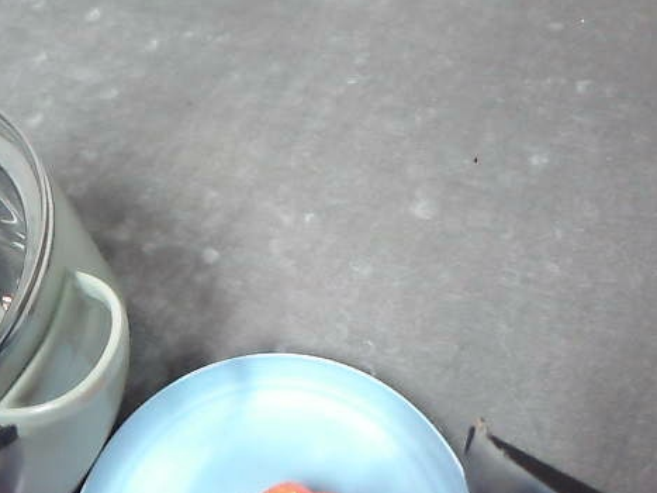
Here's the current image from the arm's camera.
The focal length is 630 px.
Input: With a forward move of 0.1 m, do the fingertips end up short of where they'd be level with the blue plate near column 255, row 421?
Output: yes
Input: Express, in the camera's frame, the shift needed to bring the blue plate near column 255, row 421 to the location of the handle near column 58, row 407: left/right, up/down, forward/back.
Output: left: 0.077 m / up: 0.023 m / back: 0.112 m
